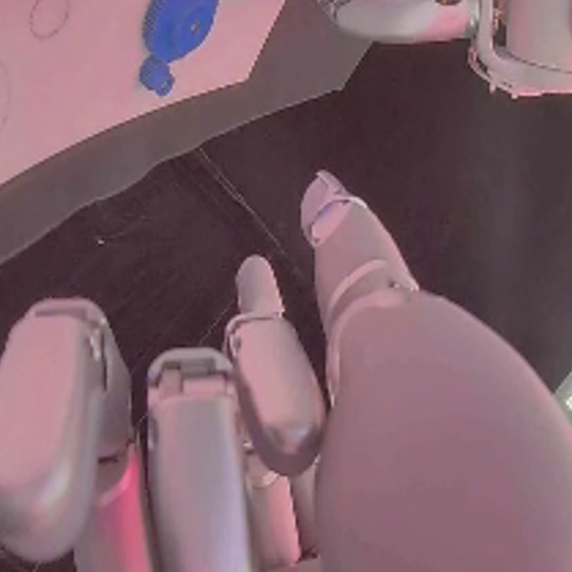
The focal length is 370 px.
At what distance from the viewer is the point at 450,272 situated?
107.7cm

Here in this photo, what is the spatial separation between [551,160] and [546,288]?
34.1 centimetres

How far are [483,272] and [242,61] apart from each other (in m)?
0.958

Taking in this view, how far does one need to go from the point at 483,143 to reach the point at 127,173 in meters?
0.982

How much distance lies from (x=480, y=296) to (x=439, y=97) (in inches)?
20.40

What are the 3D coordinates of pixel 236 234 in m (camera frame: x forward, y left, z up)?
(1.020, 0.136, 0.114)

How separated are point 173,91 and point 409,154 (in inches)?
33.88

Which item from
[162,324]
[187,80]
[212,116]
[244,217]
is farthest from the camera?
[244,217]

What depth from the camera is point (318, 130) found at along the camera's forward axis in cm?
106.1

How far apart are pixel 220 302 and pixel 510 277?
882 millimetres

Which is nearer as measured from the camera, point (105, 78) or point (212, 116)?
point (105, 78)

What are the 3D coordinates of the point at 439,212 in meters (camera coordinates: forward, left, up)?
(1.045, -0.455, 0.187)

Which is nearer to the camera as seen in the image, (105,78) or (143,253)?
(105,78)

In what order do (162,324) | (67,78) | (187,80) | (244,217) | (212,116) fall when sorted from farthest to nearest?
(244,217) > (162,324) > (212,116) > (187,80) > (67,78)

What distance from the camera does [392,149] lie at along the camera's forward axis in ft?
3.391

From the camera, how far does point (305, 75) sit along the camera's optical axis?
0.564 meters

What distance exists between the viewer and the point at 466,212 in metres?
1.023

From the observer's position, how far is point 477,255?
1046 mm

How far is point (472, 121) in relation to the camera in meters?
0.953

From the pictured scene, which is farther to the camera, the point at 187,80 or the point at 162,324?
the point at 162,324

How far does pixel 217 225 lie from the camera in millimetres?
995

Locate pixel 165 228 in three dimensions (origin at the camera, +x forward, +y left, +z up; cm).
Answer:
(91.3, 30.2, 11.7)

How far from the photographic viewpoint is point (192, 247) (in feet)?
3.068
